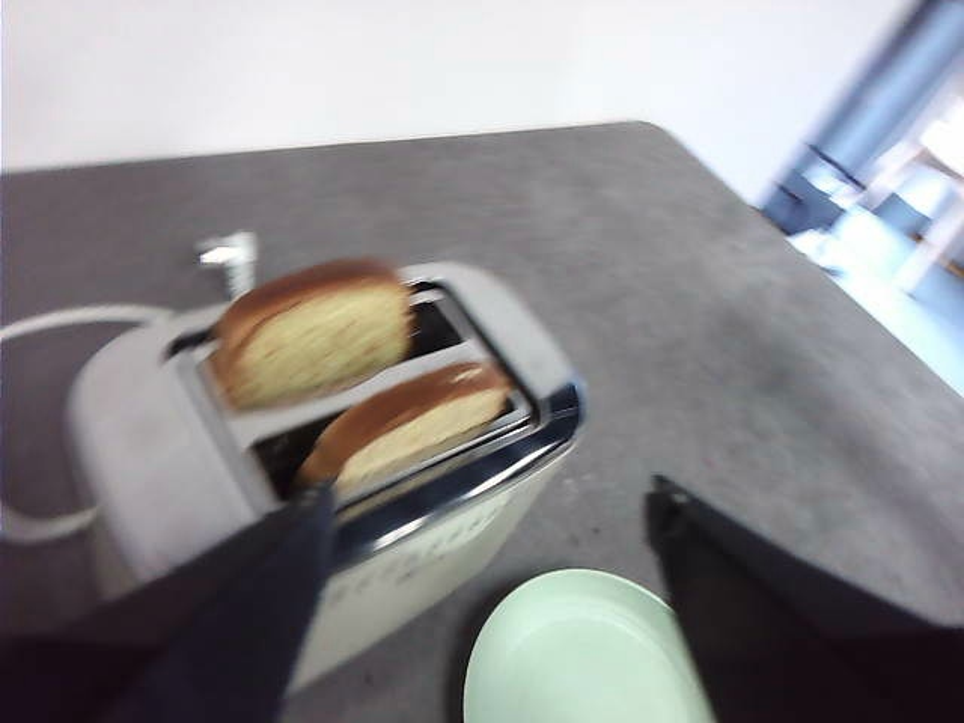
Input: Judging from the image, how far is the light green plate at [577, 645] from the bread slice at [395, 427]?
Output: 27.7 centimeters
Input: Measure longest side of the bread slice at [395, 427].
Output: 10.4 centimeters
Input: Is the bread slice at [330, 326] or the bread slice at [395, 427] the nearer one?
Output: the bread slice at [395, 427]
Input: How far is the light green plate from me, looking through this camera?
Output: 48.4 centimeters
